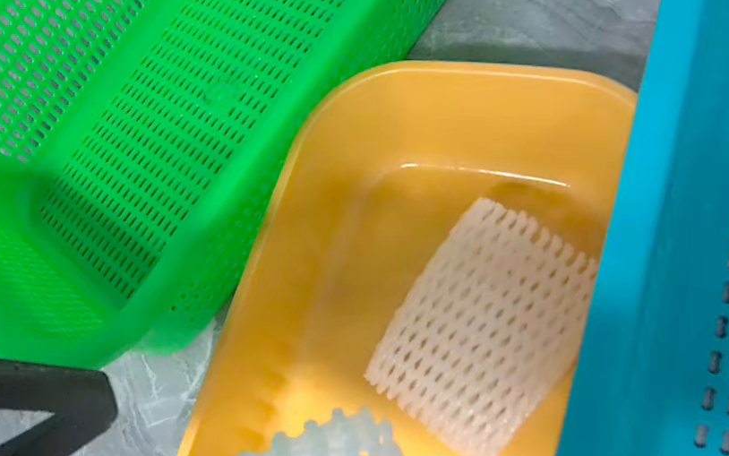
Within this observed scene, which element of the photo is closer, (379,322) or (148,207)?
(379,322)

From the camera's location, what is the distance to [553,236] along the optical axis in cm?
28.9

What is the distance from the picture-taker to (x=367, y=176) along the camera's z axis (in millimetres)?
344

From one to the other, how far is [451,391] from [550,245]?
0.247 ft

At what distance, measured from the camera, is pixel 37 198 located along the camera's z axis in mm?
419

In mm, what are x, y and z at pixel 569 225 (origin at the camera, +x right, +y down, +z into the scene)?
(94, 2, 312)

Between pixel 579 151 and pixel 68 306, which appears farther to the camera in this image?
pixel 68 306

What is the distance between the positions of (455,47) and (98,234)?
25.2cm

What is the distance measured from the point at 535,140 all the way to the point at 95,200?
11.16 inches

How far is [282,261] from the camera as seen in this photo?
0.29m

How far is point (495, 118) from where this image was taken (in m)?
0.31

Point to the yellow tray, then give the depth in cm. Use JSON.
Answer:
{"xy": [446, 76], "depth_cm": 30.3}

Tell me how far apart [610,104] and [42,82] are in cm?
35.7

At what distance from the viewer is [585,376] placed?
0.19 metres

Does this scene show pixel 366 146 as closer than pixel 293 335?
No

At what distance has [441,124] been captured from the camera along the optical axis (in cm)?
32.4

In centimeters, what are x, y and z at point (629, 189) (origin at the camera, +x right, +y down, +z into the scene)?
(7.9, -0.9, 20.8)

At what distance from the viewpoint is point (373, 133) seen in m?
0.33
